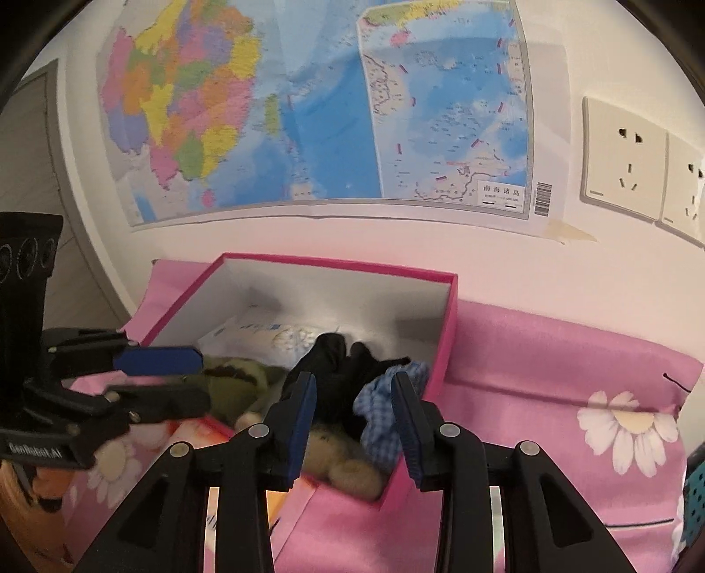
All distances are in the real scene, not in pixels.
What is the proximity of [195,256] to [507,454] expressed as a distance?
0.553 m

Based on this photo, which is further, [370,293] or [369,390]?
[370,293]

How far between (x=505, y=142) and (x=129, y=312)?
164.9 cm

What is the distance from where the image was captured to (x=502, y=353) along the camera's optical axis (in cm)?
23.6

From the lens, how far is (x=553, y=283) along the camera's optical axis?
0.666 feet

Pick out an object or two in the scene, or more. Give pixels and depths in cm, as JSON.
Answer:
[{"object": "crumpled black cloth", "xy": [335, 361], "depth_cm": 23.0}, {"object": "pink box", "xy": [335, 262], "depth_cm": 25.3}, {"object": "tan furry toy", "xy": [348, 463], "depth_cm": 15.4}, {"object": "green plush", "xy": [246, 374], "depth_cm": 22.0}, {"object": "pink flowered cover", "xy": [551, 374], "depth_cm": 21.8}, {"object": "map", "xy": [309, 110], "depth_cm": 20.3}]

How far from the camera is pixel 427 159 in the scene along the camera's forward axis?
195 millimetres

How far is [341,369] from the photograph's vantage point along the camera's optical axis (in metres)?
0.217

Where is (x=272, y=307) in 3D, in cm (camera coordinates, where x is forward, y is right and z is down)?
(35.9, -11.1, -0.1)

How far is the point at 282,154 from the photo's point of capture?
0.811 feet

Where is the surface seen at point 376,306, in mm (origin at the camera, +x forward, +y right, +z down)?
(270, 22, -2)

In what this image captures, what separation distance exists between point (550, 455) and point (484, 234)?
21.0 centimetres

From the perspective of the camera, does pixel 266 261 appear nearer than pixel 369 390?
No

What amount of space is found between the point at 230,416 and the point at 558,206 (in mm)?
330

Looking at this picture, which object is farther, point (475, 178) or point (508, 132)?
point (475, 178)

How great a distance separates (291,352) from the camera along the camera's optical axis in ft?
0.898

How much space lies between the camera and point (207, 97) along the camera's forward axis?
224 millimetres

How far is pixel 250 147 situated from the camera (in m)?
0.256
